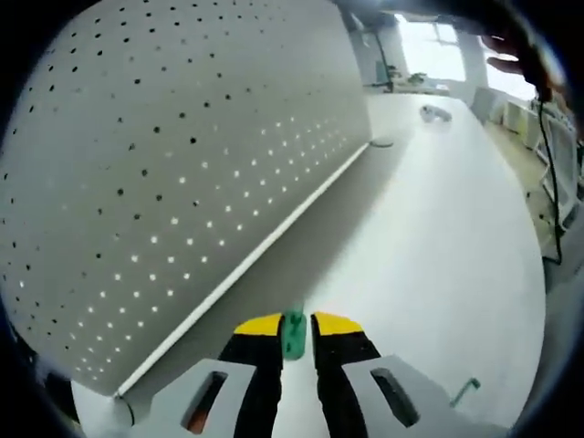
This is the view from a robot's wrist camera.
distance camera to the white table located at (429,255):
161 mm.
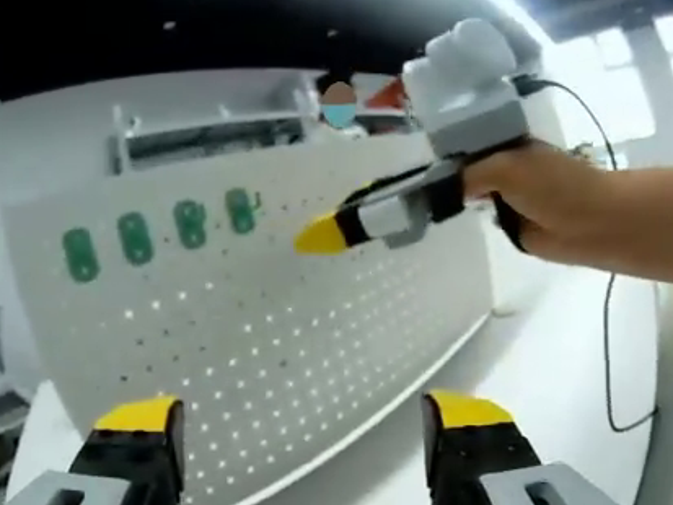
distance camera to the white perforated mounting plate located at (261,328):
333 mm.
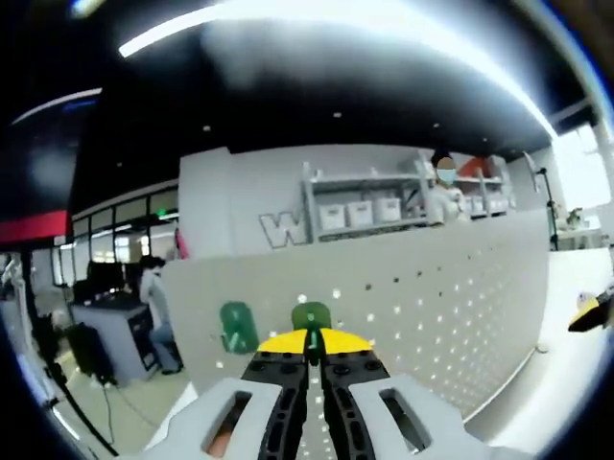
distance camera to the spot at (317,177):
2095 mm.
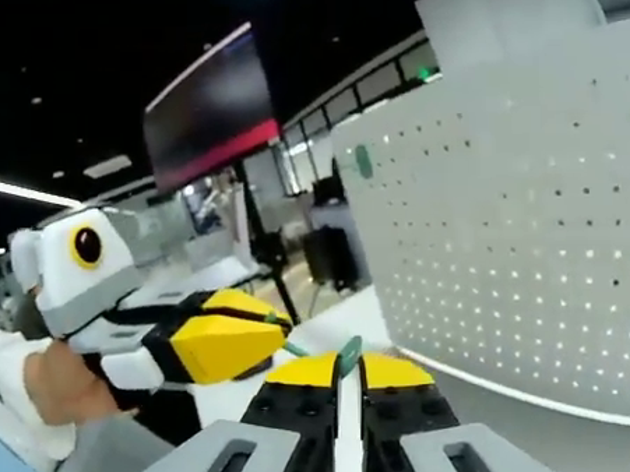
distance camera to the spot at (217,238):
4130 mm.
